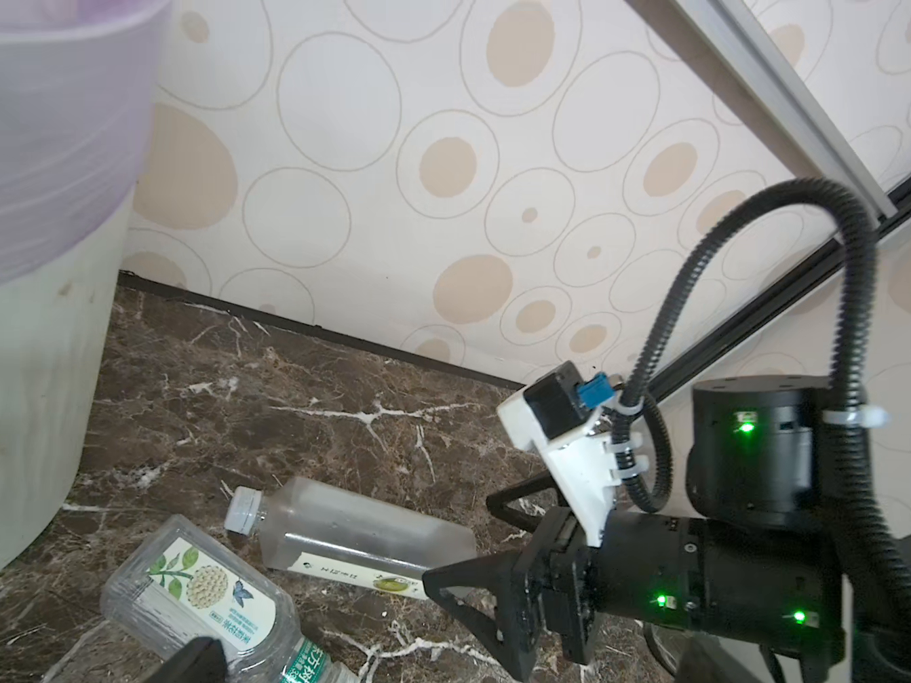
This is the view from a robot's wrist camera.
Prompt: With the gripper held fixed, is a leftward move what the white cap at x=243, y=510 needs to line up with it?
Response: no

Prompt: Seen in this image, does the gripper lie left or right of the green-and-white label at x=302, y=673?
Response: right

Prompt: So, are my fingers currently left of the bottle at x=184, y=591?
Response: no

